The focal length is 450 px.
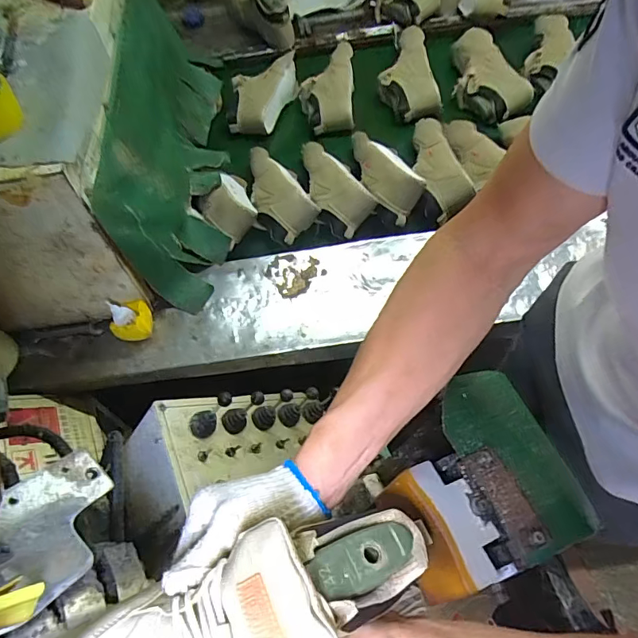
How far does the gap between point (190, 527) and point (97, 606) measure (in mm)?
82

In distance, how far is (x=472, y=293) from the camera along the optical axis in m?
0.386

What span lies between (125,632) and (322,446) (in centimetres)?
18.2

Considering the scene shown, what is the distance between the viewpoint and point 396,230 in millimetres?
982

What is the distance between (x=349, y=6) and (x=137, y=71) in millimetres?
715

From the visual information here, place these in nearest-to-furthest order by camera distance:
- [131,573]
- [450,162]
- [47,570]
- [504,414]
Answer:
[47,570]
[131,573]
[504,414]
[450,162]

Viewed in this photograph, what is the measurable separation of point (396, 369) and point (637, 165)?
201 mm

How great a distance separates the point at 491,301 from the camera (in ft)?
1.290

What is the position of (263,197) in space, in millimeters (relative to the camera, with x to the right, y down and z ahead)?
(-127, -264, 1011)

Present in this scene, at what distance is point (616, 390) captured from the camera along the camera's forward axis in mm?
461

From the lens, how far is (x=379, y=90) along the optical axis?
125.1 cm

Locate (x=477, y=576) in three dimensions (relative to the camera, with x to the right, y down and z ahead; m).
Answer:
(0.120, 0.197, 0.342)

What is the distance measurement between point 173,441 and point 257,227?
0.549 m

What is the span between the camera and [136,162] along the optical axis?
846 millimetres

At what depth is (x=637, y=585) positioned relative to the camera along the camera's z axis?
1.227 m

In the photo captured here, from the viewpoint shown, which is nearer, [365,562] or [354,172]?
[365,562]

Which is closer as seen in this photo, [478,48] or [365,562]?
[365,562]

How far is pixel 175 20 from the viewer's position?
54.74 inches

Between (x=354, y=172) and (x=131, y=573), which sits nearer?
(x=131, y=573)

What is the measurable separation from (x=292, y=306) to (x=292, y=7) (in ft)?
2.993

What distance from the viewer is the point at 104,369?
32.00 inches

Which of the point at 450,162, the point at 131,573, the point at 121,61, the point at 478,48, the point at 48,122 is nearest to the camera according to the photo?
the point at 131,573

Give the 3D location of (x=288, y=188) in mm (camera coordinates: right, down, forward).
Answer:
(-72, -280, 1006)
